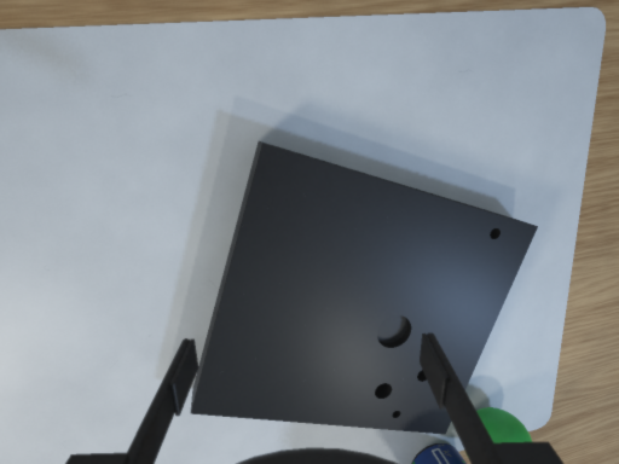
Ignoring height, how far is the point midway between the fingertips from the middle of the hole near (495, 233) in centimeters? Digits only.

16.2

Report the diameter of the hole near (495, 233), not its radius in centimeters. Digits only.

0.9

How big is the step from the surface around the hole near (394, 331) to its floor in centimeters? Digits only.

0.6

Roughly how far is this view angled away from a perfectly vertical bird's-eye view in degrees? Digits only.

21

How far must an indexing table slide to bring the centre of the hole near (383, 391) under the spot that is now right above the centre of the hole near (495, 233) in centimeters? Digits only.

14.5

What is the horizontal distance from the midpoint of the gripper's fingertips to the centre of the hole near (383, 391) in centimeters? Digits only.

14.6

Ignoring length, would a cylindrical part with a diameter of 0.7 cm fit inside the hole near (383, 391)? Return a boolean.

True

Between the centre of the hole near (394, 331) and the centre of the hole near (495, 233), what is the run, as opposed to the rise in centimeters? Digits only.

10.2

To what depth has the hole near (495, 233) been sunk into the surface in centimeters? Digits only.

0.6

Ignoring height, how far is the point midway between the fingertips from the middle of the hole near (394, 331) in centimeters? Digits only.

11.2

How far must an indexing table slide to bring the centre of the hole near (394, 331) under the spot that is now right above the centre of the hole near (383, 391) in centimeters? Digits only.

5.1

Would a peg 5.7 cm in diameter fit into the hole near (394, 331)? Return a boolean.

False

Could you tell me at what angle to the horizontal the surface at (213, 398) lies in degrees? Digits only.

0

